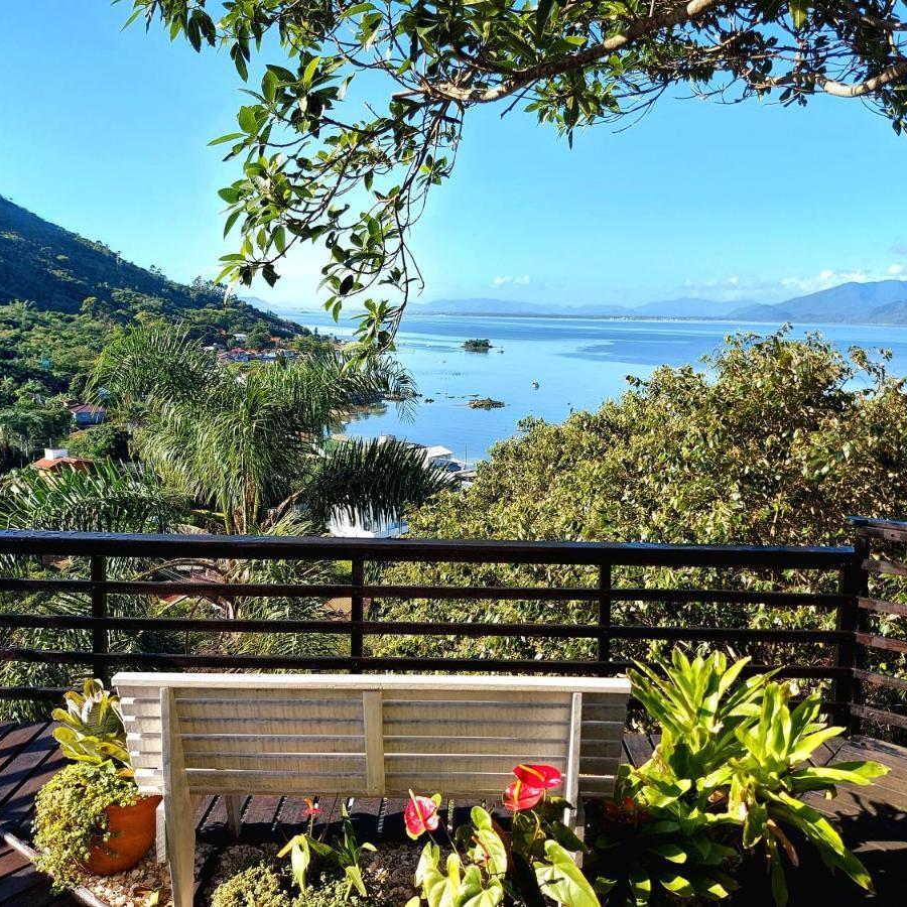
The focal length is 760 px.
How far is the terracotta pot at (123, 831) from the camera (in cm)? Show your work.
Opposite edges: (143, 796), (109, 875)
Actual size ≈ 24.8 cm
Size in pixels = sqrt((143 - 109)^2 + (875 - 796)^2) = 86 px
Depth = focal length * actual size / size in pixels = 760 * 24.8 / 86 = 219.2 cm
